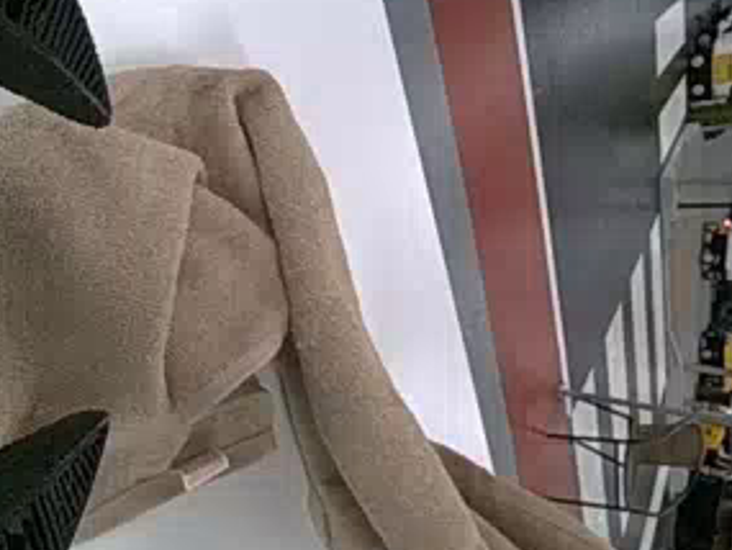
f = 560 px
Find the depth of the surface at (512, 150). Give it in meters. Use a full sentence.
The surface at (512, 150) is at a depth of 2.82 metres.
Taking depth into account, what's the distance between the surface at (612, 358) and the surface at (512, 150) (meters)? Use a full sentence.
The 3D distance between the surface at (612, 358) and the surface at (512, 150) comes to 2.56 metres.
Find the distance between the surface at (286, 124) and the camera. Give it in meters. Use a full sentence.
The camera is separated from the surface at (286, 124) by 0.30 metres.
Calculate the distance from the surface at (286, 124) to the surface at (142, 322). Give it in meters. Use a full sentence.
In the real scene, the surface at (286, 124) and the surface at (142, 322) are separated by 0.13 metres, point to point.
